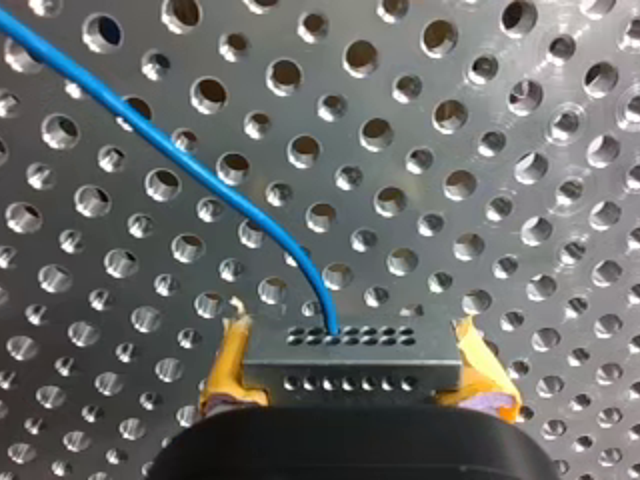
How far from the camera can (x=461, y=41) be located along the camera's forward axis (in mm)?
153

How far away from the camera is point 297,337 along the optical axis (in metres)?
0.117

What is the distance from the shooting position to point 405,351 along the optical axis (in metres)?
0.112

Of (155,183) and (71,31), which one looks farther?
(155,183)

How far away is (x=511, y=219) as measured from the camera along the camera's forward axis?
175 mm

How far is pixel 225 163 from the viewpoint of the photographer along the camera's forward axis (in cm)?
17.1

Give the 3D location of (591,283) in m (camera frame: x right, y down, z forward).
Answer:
(0.084, 0.013, 0.185)

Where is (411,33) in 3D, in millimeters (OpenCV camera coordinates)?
(23, -52, 152)

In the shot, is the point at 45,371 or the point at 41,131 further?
the point at 45,371

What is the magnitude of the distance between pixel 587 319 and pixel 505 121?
7.4 centimetres

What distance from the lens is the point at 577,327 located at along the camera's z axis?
0.631ft

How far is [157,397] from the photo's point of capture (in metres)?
0.203

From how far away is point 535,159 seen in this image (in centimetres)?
17.1

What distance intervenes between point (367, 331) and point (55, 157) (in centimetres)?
10.0

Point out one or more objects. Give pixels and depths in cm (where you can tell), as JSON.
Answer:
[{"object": "limp blue cable", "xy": [165, 145]}, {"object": "stiff connector", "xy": [353, 355], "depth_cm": 11.2}]

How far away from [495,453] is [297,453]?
26 mm

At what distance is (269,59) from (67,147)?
0.193 feet

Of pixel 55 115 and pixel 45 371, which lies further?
pixel 45 371
